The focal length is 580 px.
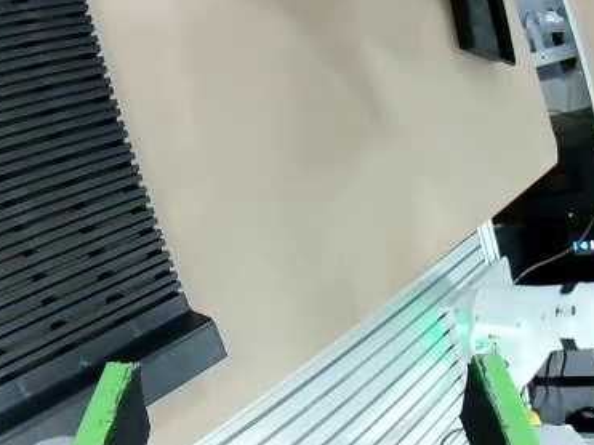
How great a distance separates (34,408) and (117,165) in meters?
0.166

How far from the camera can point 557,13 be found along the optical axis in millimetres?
2279

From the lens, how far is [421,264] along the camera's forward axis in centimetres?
64.8

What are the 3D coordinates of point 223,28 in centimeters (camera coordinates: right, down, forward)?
(-6.5, -16.9, 48.4)

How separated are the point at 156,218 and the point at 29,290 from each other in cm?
12.1

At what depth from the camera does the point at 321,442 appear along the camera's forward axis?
2.339ft

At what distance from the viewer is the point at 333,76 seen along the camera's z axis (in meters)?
0.579

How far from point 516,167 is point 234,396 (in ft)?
2.007

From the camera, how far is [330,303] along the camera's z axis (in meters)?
0.537

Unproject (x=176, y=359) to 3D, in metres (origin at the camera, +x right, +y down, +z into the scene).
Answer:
(-0.078, 0.088, 0.363)

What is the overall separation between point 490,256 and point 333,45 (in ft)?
2.125

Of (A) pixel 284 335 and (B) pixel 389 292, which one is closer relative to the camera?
(A) pixel 284 335

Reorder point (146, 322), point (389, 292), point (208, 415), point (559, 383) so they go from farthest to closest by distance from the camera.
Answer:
point (559, 383)
point (389, 292)
point (208, 415)
point (146, 322)

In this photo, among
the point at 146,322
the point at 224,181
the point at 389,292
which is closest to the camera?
the point at 146,322

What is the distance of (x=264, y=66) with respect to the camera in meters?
0.514

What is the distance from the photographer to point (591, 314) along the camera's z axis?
0.863m

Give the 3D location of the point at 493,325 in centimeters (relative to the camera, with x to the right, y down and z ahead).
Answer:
(33.8, 17.9, 95.1)

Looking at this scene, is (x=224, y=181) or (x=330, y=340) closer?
(x=224, y=181)

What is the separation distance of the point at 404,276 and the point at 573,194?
157.7 centimetres

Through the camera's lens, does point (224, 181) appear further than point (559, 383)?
No

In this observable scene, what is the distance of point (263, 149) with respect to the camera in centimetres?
50.0

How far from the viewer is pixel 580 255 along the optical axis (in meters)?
2.753

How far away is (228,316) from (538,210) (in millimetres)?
1880
